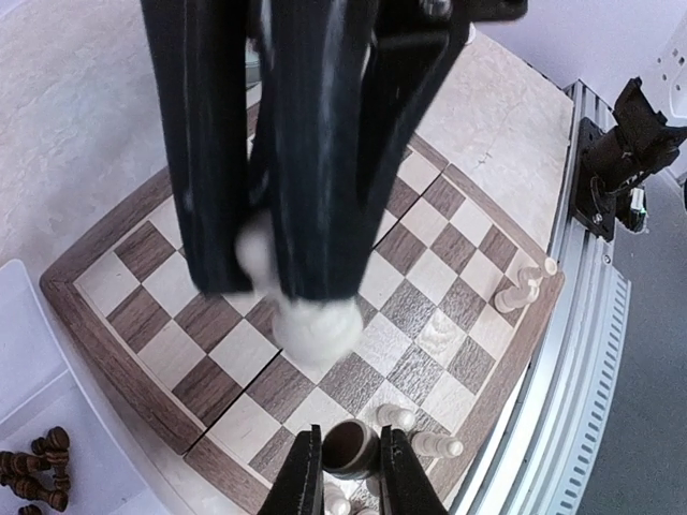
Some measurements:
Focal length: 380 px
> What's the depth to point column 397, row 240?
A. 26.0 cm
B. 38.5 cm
A.
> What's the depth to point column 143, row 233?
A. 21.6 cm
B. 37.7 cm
A.
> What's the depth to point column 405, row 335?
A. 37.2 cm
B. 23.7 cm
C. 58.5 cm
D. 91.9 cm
B.
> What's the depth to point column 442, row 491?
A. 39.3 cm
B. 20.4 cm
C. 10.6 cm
B.
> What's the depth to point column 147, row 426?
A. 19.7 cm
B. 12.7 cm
A.
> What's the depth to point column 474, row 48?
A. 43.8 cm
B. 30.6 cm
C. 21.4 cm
A.
